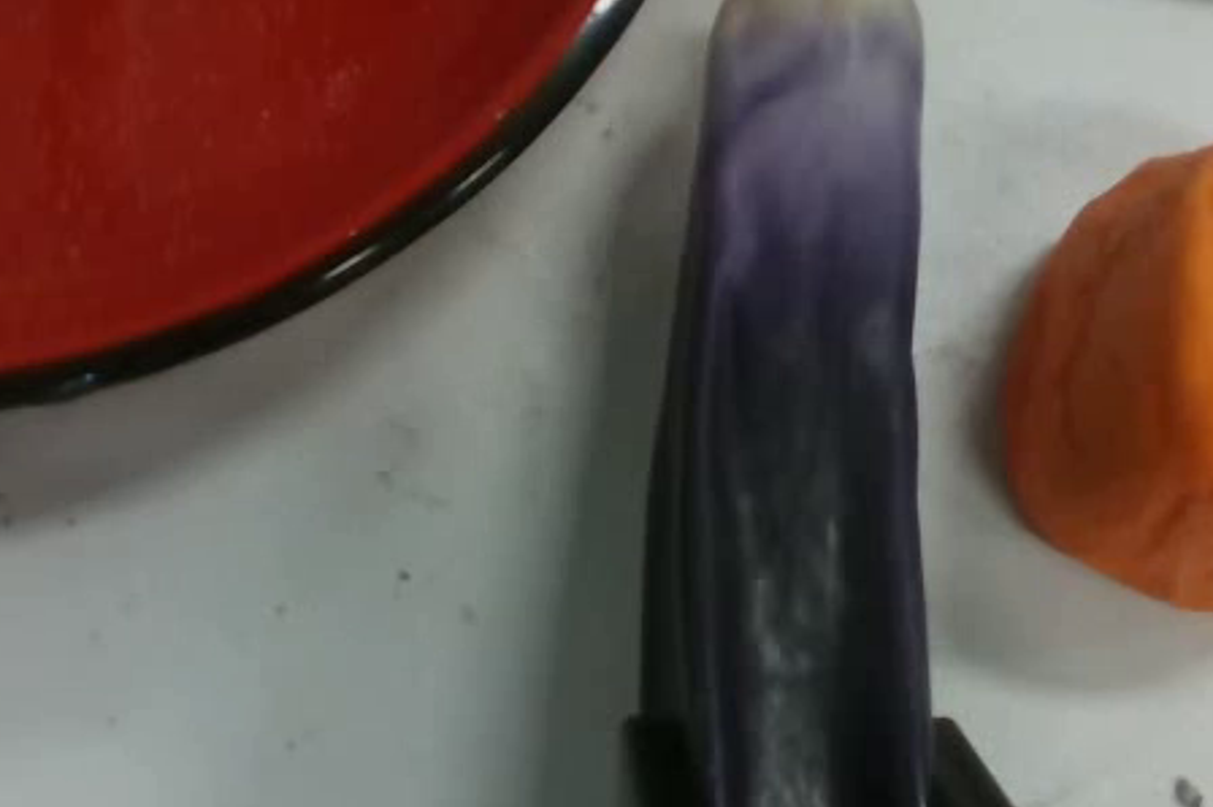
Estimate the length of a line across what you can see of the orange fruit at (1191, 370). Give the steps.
True size ~ 6.1 cm
Opposite edges: (1191, 153), (1191, 610)
Apparent size = 610 - 153 = 457 px
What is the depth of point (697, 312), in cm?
18.0
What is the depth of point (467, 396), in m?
0.247
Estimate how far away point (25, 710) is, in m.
0.238
